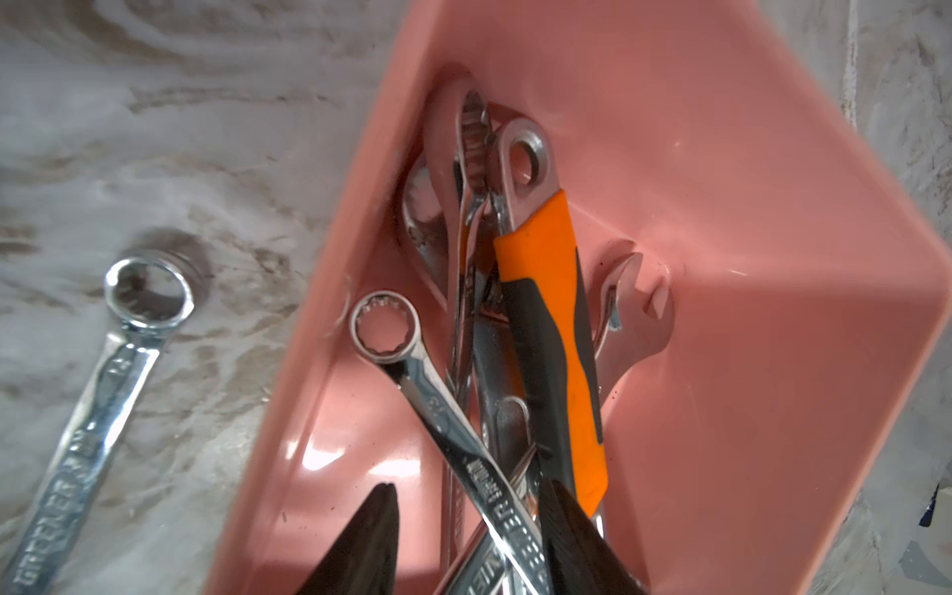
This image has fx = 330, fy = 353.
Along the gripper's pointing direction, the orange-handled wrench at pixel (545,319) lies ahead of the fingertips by two centimetres.
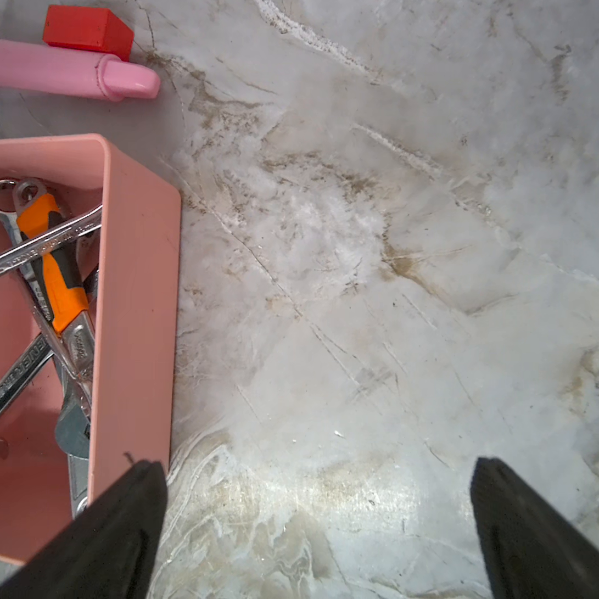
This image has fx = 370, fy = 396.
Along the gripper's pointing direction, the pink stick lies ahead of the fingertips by twenty-six centimetres.
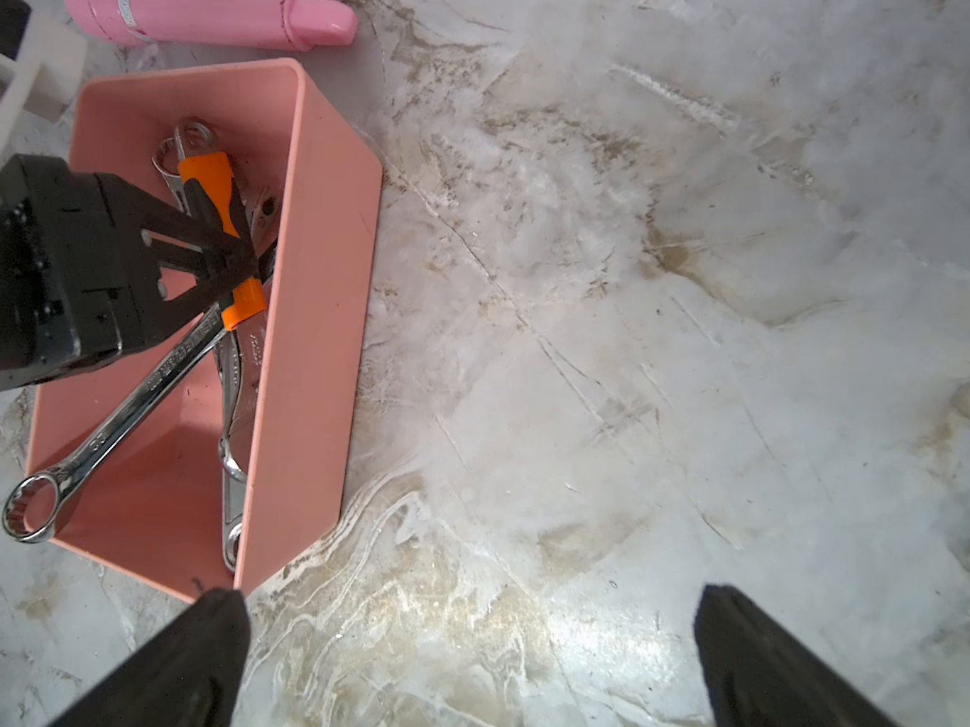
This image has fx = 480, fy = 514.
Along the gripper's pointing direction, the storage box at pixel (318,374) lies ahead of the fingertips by fifteen centimetres.
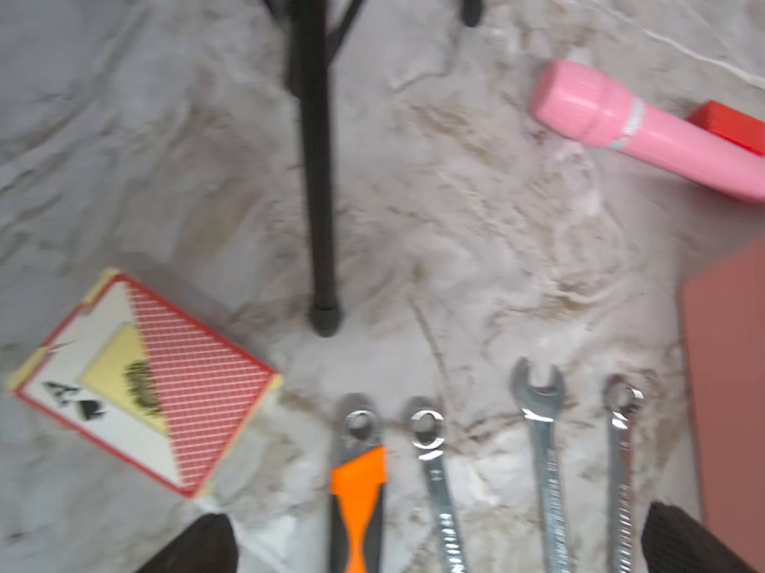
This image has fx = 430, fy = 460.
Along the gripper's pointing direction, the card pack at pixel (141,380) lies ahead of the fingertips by ten centimetres.
